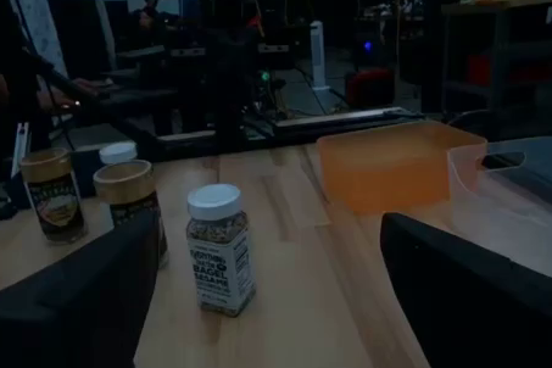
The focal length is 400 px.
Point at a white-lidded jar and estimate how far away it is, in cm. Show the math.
Location: (218, 243)
Endpoints: (213, 185), (226, 314)
Apparent size = sqrt((226 - 213)^2 + (314 - 185)^2) = 130 px
Physical size ≈ 11.3 cm
Distance = focal length * physical size / apparent size = 400 * 11.3 / 130 = 34.8 cm
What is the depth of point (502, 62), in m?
2.74
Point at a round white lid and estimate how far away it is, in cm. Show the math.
Location: (216, 199)
Endpoints: (188, 202), (240, 202)
Apparent size = 240 - 188 = 52 px
Physical size ≈ 4.3 cm
Distance = focal length * physical size / apparent size = 400 * 4.3 / 52 = 33.1 cm
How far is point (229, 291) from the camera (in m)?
0.34
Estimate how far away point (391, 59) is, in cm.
386.7
